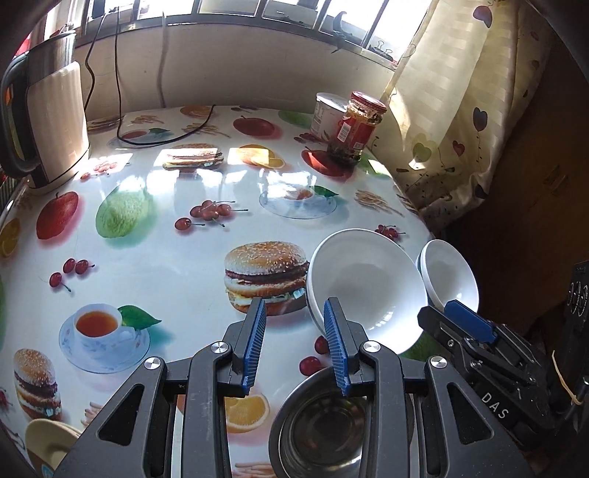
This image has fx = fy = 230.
Is the surface at [412, 247] more remote from the camera than the surface at [415, 150]? (yes/no)
Answer: no
Where in the image do you see the steel bowl, and how far from the camera (in inches)? It may not be in the frame, in which case answer "n/a".
Answer: [320, 434], 5.8 inches
Is the surface at [272, 399] in excess of 10 inches from the lens? (yes/no)
Answer: no
